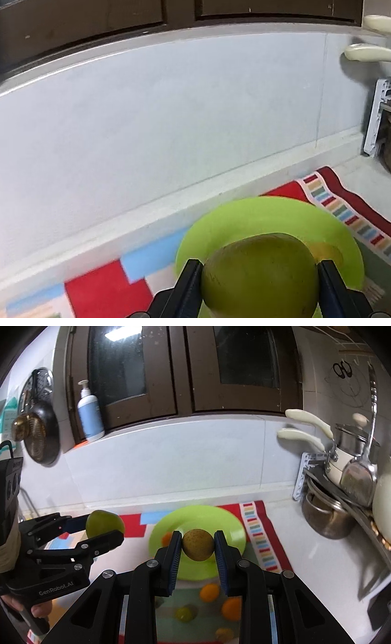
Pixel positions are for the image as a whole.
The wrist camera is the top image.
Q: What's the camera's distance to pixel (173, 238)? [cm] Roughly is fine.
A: 36 centimetres
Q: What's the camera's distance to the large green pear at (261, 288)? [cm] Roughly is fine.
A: 9 centimetres
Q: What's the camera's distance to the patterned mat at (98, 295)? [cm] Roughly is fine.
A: 30 centimetres
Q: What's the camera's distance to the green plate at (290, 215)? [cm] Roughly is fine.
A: 36 centimetres
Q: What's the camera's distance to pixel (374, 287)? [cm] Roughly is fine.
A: 25 centimetres
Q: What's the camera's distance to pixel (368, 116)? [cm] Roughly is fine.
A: 49 centimetres
